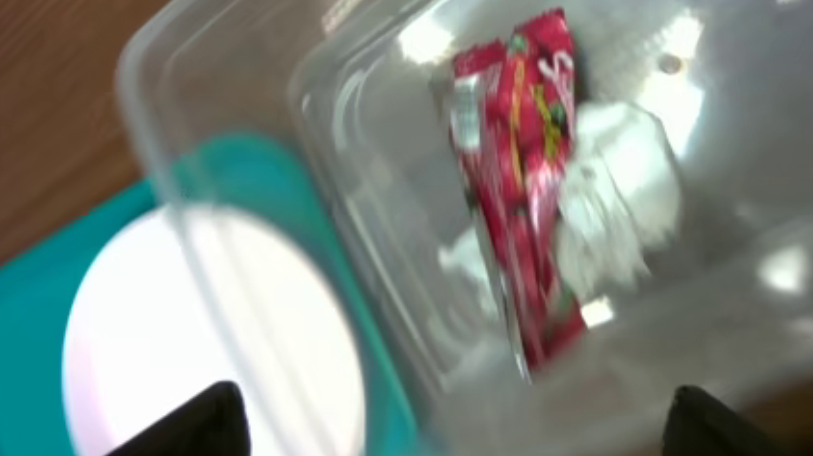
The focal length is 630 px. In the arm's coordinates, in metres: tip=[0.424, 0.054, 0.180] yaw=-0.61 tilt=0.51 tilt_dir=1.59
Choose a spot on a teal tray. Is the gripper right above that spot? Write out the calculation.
Teal tray: at (2, 329)
Spot straight below the gripper: (581, 272)
Offset right in the picture ≈ -0.369 m
Offset up in the picture ≈ -0.062 m
Picture right, in the arm's axes = (cos(yaw), sin(yaw)) = (cos(-0.61), sin(-0.61)) = (0.820, -0.573)
Picture up, in the arm's axes = (-sin(yaw), cos(yaw)) = (0.573, 0.820)
Move = offset right × picture right + offset up × picture up = -0.369 × (0.820, -0.573) + (-0.062) × (0.573, 0.820) = (-0.338, 0.161) m
Target = tip + move = (0.424, 0.054) + (-0.338, 0.161) = (0.086, 0.215) m
Length of the move = √((-0.338)² + 0.161²) = 0.374 m
Lined up (within 0.02 m)? 0.374 ≥ 0.02, so no
